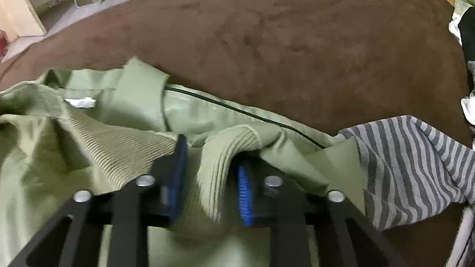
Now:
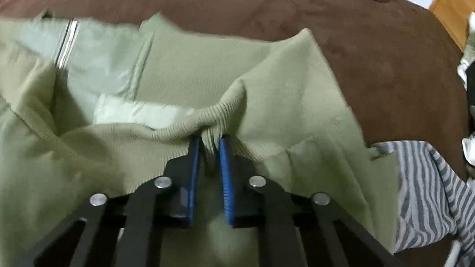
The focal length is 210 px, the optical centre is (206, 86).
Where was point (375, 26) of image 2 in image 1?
[345, 10]
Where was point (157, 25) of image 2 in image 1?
[134, 68]
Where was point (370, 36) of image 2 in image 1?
[339, 22]
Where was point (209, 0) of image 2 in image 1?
[179, 30]
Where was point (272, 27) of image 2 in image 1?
[235, 42]
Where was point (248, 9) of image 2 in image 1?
[213, 30]
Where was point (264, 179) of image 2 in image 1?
on the gripper
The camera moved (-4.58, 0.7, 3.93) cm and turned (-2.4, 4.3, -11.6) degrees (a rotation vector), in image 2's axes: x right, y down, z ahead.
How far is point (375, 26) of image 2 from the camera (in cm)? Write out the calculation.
In image 1: (345, 10)
Lens distortion: too large to triangulate
Estimated depth: about 25.5 cm
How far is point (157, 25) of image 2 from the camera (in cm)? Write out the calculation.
In image 1: (134, 68)
Lens distortion: small
With the camera's turn undone = (134, 68) rotated by (2.4, -4.3, 11.6) degrees = (122, 42)
Shift in x = 122 - 157 = -35 px
Pixels from centre = 122 - 206 = -84 px
Depth = (focal length * move right - pixels from centre * move ahead) / shift = (210 * (-4.58) - (-84) * 3.93) / (-35) = (-961.8 - (-330.12)) / (-35) = -631.68 / (-35) = 18.0 cm
